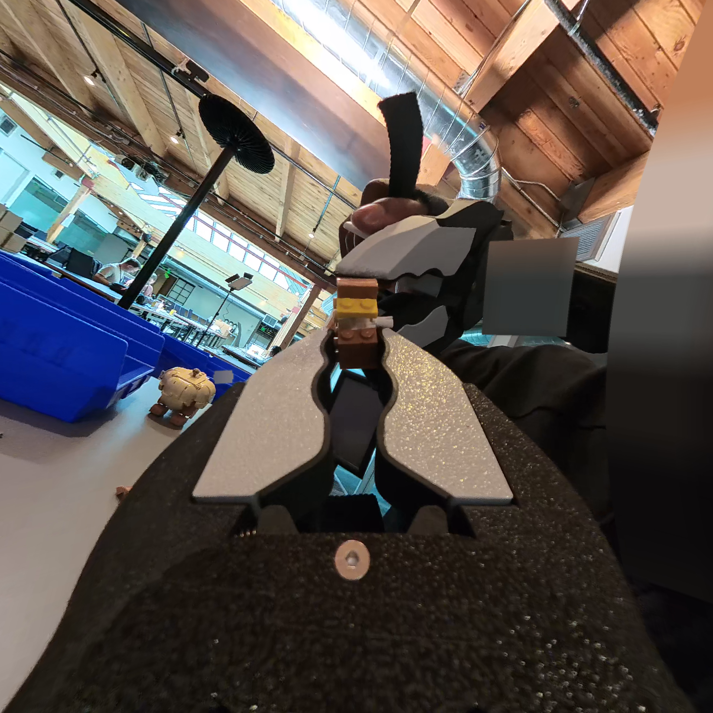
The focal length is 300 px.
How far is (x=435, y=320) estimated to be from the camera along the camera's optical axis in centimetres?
18.5

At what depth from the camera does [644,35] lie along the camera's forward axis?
1.603 metres

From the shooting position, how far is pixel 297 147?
3.635 metres

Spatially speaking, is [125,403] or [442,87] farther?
[442,87]

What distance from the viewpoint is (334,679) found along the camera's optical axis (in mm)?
38

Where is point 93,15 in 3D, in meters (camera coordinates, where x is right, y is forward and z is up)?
(-2.456, 2.792, 3.184)

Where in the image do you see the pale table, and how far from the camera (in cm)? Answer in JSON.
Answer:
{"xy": [58, 501], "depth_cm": 21.2}

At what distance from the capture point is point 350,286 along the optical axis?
0.382ft

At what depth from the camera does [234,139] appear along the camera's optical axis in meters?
1.526

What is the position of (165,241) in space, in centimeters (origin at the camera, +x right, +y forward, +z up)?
(-91.8, 143.7, 55.4)

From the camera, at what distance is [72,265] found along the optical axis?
378.3cm

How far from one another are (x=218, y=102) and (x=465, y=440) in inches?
73.74

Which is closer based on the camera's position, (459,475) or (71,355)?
(459,475)

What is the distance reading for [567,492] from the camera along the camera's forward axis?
6.4 cm

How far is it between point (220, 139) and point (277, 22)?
1065 mm

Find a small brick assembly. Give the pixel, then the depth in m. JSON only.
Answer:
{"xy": [358, 328], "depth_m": 0.120}

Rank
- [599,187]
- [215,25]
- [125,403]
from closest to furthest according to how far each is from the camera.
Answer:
[125,403]
[215,25]
[599,187]

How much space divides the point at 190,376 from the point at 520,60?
2.352m

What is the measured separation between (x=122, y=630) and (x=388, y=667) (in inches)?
1.45
